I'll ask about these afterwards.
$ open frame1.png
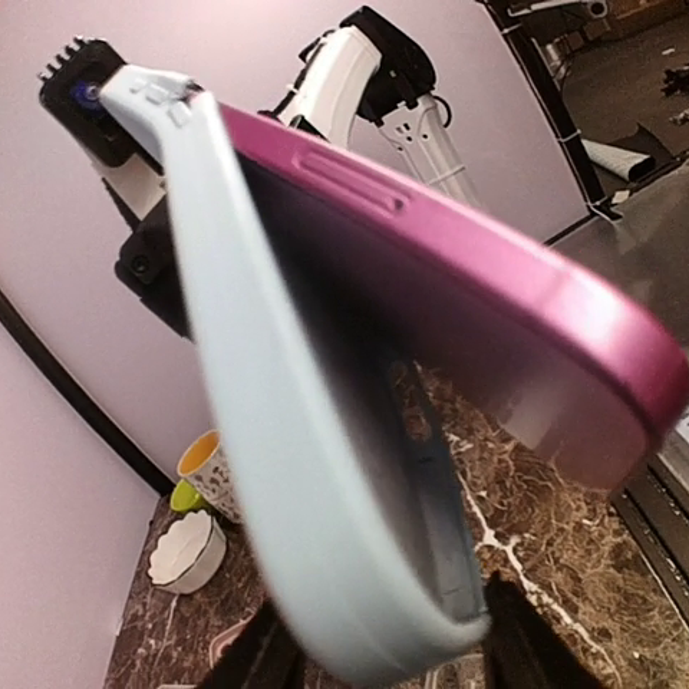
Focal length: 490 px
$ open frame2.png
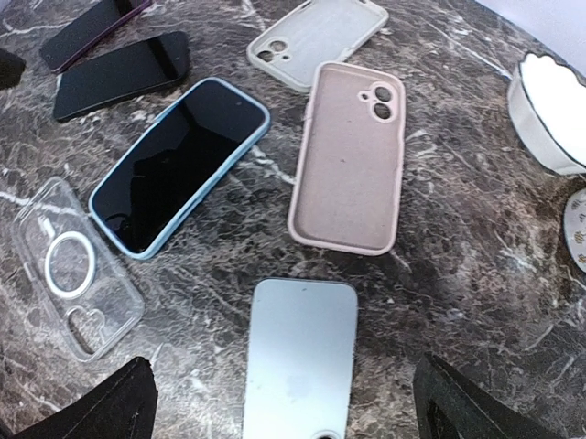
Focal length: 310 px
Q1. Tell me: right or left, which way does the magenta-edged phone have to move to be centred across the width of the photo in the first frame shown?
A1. Left

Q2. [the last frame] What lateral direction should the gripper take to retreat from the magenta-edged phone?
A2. Right

